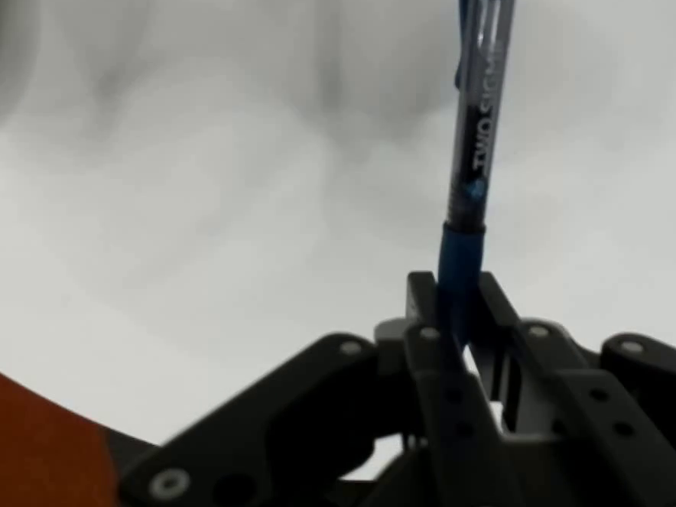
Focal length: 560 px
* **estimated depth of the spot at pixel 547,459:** 9 cm
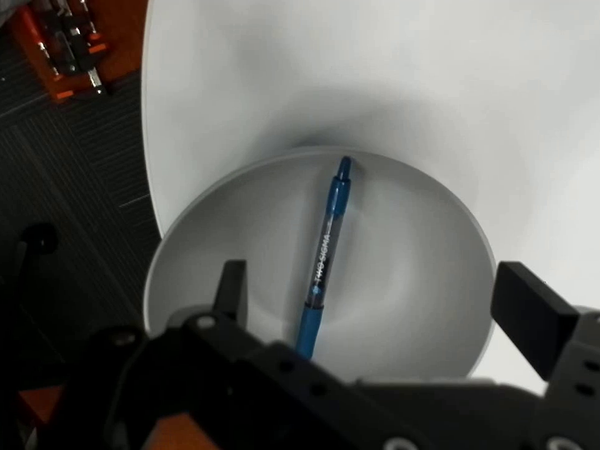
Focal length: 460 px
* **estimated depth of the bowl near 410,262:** 27 cm
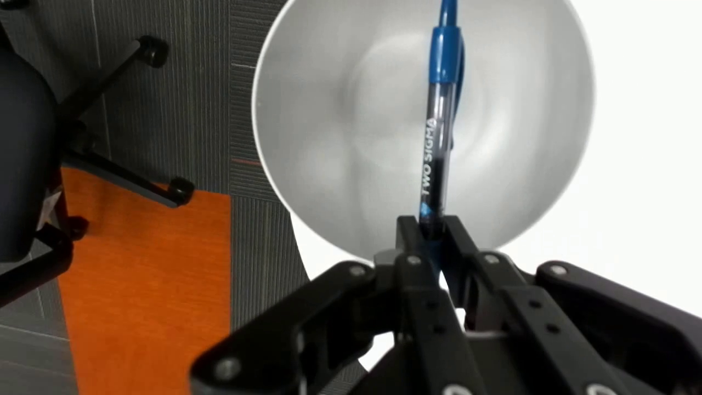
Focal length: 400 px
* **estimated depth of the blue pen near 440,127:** 15 cm
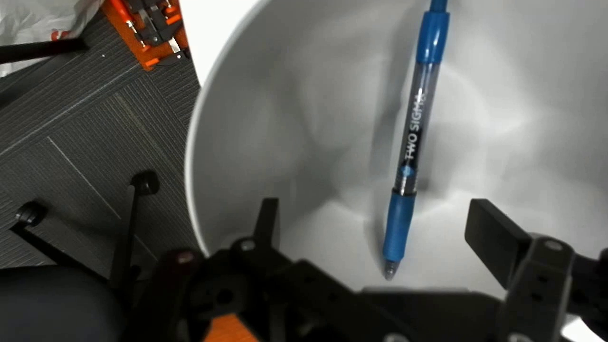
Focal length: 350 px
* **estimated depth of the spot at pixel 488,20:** 14 cm
